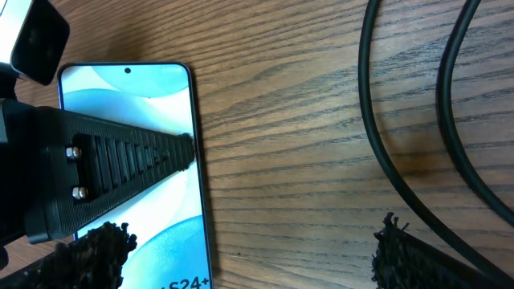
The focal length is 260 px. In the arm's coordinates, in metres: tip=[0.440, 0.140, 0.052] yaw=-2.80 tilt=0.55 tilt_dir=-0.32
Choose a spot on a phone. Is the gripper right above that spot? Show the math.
Phone: pixel (134, 93)
Going straight down, the gripper lands at: (301, 194)
Error right in the image: about -0.101 m
Error up in the image: about 0.058 m
Image right, in the arm's axes = (cos(yaw), sin(yaw)) = (cos(-2.80), sin(-2.80)) = (-0.942, -0.335)
Image up, in the arm's axes = (-sin(yaw), cos(yaw)) = (0.335, -0.942)
Move = error right * image right + error up * image up = -0.101 * (-0.942, -0.335) + 0.058 * (0.335, -0.942) = (0.115, -0.021) m
Target = tip + move = (0.440, 0.140) + (0.115, -0.021) = (0.555, 0.119) m
Distance to move = sqrt(0.115^2 + (-0.021)^2) = 0.117 m
Lined up (within 0.02 m)? 0.117 >= 0.02, so no
